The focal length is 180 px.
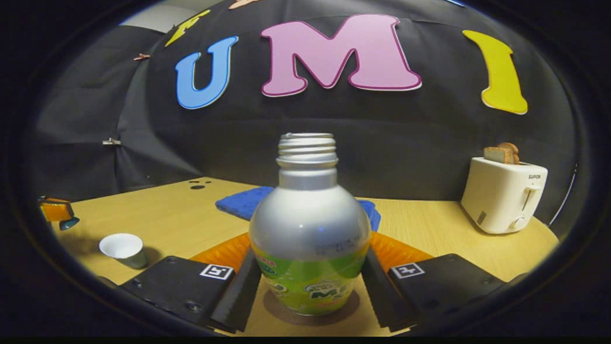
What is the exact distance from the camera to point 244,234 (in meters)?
0.128

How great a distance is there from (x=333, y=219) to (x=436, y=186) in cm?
39.3

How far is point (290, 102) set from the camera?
377mm

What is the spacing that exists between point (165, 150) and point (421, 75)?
2.937ft

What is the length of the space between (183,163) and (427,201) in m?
0.861

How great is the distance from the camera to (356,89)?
1.041 ft

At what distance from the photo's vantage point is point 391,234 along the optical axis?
242mm

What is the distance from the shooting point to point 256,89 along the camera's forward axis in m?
0.387

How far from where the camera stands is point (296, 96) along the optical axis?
36.7 cm

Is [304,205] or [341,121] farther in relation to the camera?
[341,121]

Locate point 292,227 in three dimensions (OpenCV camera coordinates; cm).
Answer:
(-0.7, 3.0, 8.1)

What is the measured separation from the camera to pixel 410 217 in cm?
29.0

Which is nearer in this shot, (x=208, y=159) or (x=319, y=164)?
(x=319, y=164)

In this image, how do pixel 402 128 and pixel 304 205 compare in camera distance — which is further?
pixel 402 128

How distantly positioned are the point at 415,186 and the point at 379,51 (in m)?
0.361

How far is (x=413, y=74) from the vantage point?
254 millimetres

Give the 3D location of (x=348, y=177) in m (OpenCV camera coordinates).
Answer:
(0.101, 0.014, 0.412)
